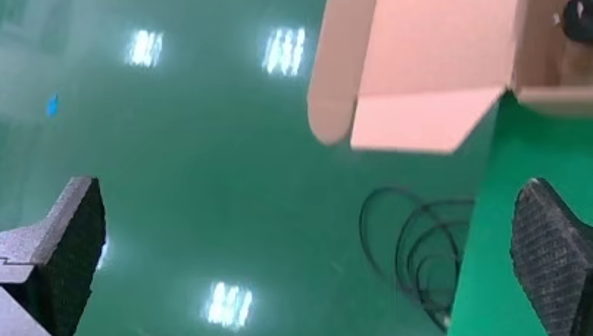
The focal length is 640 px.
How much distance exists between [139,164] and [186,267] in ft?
1.308

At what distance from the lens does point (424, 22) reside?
19.42 inches

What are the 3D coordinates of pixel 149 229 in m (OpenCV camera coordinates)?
(-0.426, 0.176, 1.836)

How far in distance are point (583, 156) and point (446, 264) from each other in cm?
81.0

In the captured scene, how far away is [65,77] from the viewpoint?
91.97 inches

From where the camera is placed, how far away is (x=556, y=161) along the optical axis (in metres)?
0.428

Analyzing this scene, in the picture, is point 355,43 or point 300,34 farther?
point 300,34

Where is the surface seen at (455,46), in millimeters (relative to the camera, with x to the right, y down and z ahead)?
(113, -87, 461)

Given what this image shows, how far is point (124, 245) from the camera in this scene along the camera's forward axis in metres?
1.904

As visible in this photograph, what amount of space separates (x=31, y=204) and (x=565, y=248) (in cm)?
245.1

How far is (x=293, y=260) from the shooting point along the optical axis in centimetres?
145.2

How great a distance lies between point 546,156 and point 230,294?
1.224 meters

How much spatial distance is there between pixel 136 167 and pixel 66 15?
0.856m

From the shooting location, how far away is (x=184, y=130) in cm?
180.1

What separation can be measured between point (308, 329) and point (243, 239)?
0.966ft

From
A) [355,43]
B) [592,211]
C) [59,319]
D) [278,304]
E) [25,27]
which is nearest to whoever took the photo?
[59,319]

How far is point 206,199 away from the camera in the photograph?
1684mm

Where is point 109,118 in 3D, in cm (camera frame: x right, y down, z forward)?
(-61.8, -16.3, 208.7)

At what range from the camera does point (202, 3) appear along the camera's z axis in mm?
1849

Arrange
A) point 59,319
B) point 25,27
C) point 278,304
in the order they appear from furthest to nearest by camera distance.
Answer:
point 25,27 > point 278,304 > point 59,319

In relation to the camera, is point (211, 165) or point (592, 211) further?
point (211, 165)

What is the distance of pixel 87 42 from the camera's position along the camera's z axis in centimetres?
227.9

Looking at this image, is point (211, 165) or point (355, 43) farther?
point (211, 165)
